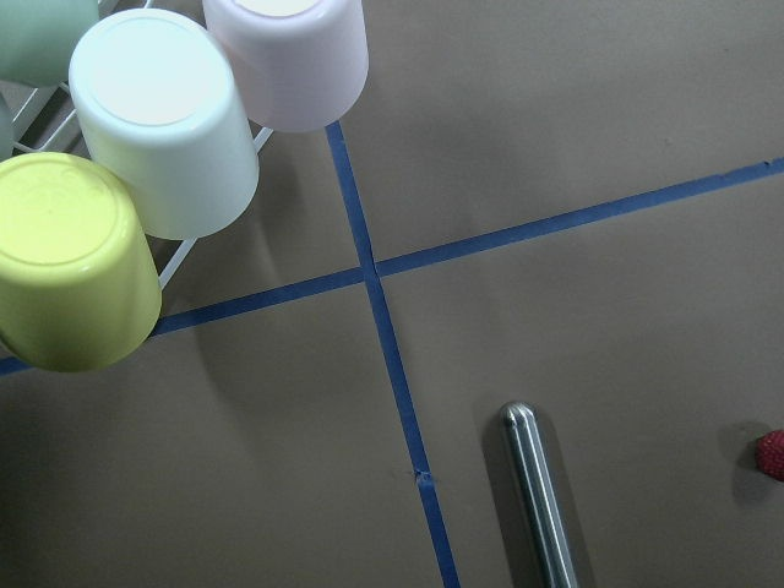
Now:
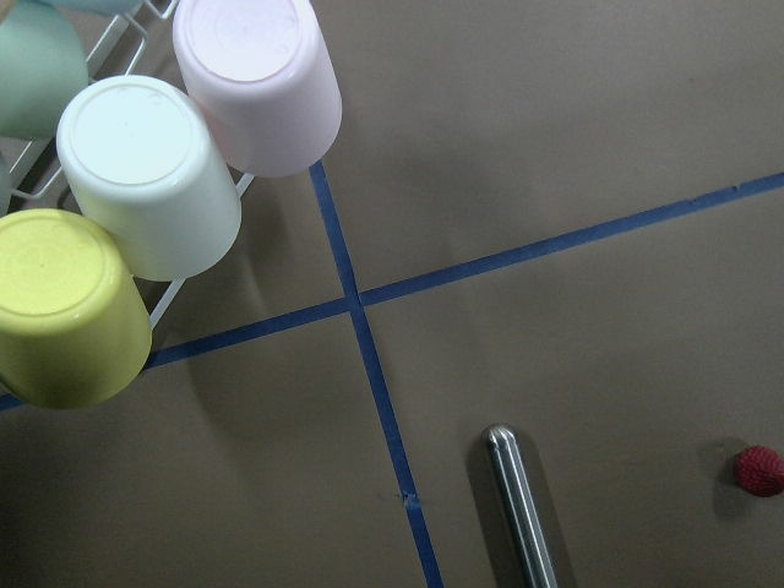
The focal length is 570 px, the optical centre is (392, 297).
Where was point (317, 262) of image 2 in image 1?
[333, 229]
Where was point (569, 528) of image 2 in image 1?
[585, 510]
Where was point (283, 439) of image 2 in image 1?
[293, 412]
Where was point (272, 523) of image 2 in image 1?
[280, 498]
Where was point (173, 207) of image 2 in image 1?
[191, 154]
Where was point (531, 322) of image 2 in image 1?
[552, 298]
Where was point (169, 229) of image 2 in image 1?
[186, 179]
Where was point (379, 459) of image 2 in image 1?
[391, 435]
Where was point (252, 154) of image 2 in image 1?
[275, 103]
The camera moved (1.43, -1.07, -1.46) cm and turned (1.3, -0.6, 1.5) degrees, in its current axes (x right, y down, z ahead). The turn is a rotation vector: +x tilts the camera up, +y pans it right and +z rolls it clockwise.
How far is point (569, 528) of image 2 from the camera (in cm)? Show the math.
Same point in image 1: (585, 510)
Lens distortion: small
With the camera's turn undone = (585, 510) rotated by (-1.3, 0.6, -1.5) degrees = (599, 520)
Disparity in x = 599 - 569 = 30 px
Pixels from centre = 599 - 392 = 207 px
Depth = (focal length × move right - pixels from centre × move ahead) / disparity = (570 × 1.43 - 207 × (-1.46)) / 30 = (815.1 - (-302.22)) / 30 = 1117.32 / 30 = 37.2 cm
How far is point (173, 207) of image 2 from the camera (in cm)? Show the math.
Same point in image 1: (191, 154)
Lens distortion: small
With the camera's turn undone = (191, 154) rotated by (-1.3, 0.6, -1.5) degrees = (195, 173)
Disparity in y = 173 - 207 = -34 px
Pixels from centre = 173 - 297 = -124 px
Depth = (focal length × move down - pixels from centre × move ahead) / disparity = (570 × (-1.07) - (-124) × (-1.46)) / (-34) = (-609.9 - 181.04) / (-34) = -790.94 / (-34) = 23.3 cm
